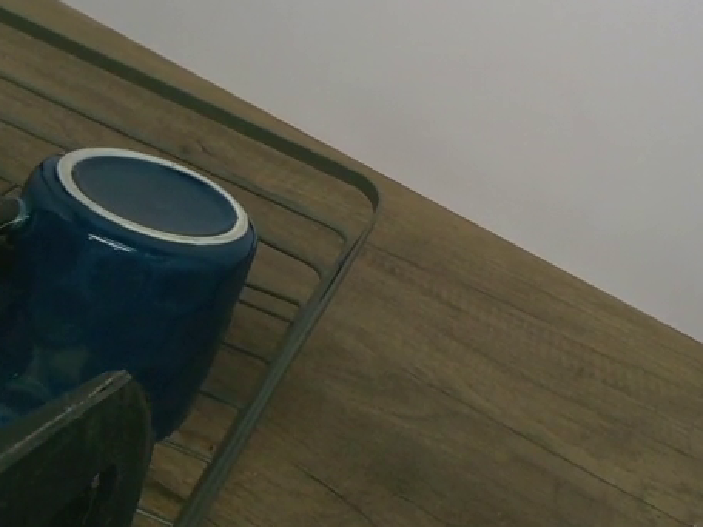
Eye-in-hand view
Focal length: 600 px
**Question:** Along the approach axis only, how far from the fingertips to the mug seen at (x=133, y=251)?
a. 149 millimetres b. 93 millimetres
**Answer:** b

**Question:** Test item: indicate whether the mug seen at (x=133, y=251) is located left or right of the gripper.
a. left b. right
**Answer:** a

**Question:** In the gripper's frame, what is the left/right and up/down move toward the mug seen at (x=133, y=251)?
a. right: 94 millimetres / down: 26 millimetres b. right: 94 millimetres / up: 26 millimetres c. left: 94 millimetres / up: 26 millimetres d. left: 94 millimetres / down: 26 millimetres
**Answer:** d

